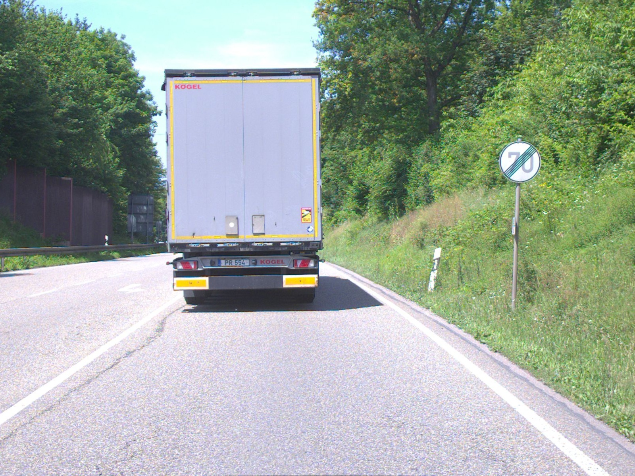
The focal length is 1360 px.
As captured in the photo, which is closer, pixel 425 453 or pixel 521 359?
pixel 425 453

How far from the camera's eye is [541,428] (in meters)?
9.93

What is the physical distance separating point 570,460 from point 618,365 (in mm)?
3341

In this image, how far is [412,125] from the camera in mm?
67714

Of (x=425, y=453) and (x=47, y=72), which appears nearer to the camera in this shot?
(x=425, y=453)

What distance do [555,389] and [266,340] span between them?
594 cm

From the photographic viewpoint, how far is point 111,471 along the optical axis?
8.34 metres

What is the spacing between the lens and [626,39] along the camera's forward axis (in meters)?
27.2

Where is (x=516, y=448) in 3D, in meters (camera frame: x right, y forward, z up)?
(1.33, 9.05, -1.39)

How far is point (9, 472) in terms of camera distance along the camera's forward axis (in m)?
8.29

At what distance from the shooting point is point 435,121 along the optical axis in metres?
66.5

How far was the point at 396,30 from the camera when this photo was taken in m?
66.2

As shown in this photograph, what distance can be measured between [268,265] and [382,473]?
13488mm

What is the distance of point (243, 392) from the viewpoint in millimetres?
12128

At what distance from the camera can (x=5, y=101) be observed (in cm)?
6304

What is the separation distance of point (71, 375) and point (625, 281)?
7578 millimetres

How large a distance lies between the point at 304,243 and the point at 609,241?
4785mm

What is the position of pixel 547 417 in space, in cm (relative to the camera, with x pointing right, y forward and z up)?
(176, 1040, -136)

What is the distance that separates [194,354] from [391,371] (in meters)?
2.93

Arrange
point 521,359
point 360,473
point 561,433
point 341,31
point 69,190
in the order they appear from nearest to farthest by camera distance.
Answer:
point 360,473 → point 561,433 → point 521,359 → point 341,31 → point 69,190

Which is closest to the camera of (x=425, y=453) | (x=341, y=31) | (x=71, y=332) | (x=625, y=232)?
(x=425, y=453)

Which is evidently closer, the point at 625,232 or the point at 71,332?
the point at 71,332

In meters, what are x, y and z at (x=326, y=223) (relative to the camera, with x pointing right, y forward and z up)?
(0.15, 21.76, 0.23)
